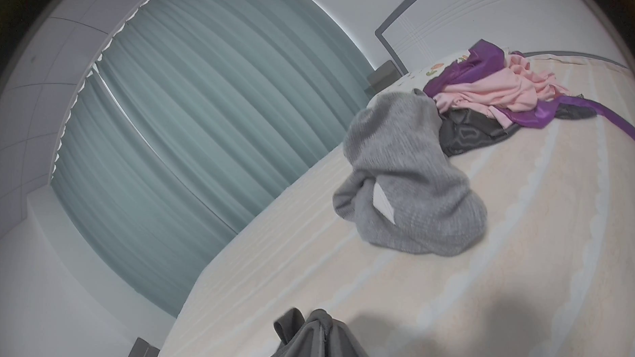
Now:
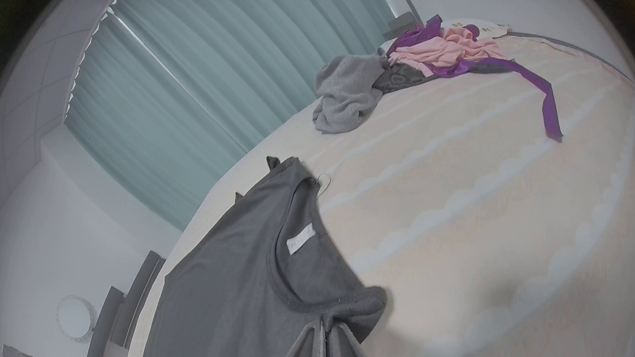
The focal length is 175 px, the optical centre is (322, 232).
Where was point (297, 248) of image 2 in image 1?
out of view
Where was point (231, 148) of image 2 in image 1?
[221, 230]
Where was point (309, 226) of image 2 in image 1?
out of view
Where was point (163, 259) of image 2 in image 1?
[154, 348]
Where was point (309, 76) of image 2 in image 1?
[298, 145]
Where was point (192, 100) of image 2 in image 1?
[176, 176]
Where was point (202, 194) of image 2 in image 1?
[193, 278]
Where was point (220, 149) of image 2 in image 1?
[209, 230]
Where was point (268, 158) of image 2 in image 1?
[282, 323]
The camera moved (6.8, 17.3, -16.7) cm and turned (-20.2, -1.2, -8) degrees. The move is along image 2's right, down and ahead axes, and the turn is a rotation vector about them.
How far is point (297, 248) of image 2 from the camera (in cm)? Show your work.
Match in image 1: out of view, so can't triangulate
Depth by eye: about 16.8 cm
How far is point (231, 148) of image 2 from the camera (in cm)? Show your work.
Match in image 1: (221, 230)
Lens distortion: too large to triangulate
Depth by eye: about 143.3 cm
